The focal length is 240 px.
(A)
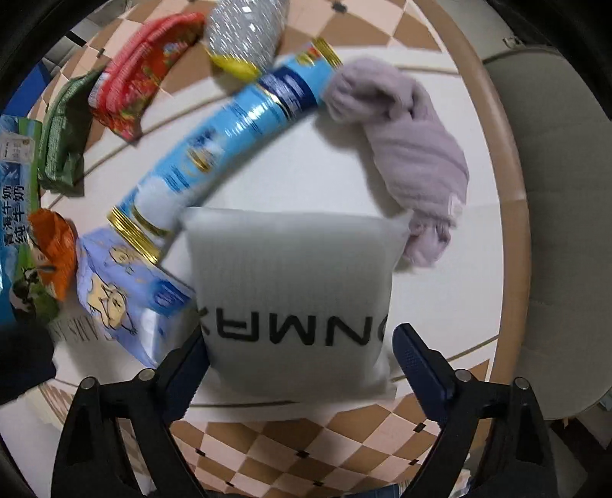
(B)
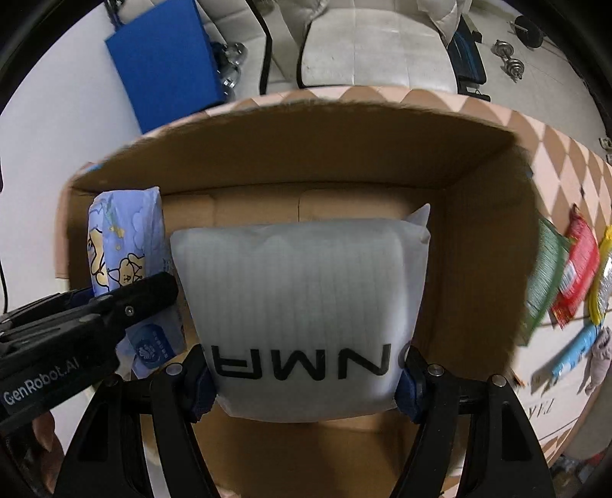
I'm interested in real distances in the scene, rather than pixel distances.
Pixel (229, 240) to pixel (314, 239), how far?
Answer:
27 millimeters
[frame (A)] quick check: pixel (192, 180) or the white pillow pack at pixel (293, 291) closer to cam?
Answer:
the white pillow pack at pixel (293, 291)
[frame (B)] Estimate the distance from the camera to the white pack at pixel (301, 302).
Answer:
71 millimeters
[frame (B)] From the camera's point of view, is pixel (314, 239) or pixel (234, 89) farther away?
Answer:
pixel (234, 89)
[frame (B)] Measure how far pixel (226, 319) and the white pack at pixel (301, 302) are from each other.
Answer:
26 millimeters
